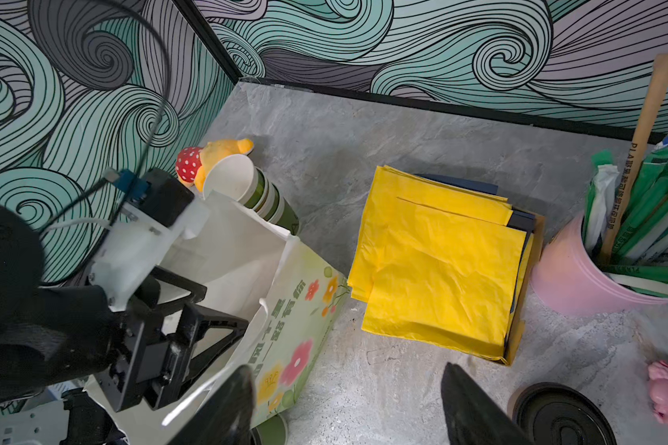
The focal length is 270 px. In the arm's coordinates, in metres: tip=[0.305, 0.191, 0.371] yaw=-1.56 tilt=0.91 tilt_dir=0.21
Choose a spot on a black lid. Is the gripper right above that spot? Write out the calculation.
Black lid: at (557, 416)
Where the gripper would land: (402, 360)
Error right in the image ≈ 0.156 m
Error up in the image ≈ -0.049 m
Image right, in the arm's axes = (cos(yaw), sin(yaw)) = (cos(-1.56), sin(-1.56)) = (0.011, -1.000)
Image up, in the arm's axes = (-sin(yaw), cos(yaw)) = (1.000, 0.011)
Move = error right × image right + error up × image up = 0.156 × (0.011, -1.000) + (-0.049) × (1.000, 0.011) = (-0.047, -0.157) m
Goal = tip + move = (0.305, 0.191) + (-0.047, -0.157) = (0.258, 0.034) m
Length of the move = √((-0.047)² + (-0.157)²) = 0.164 m
Lined up (within 0.02 m)? 0.164 ≥ 0.02, so no
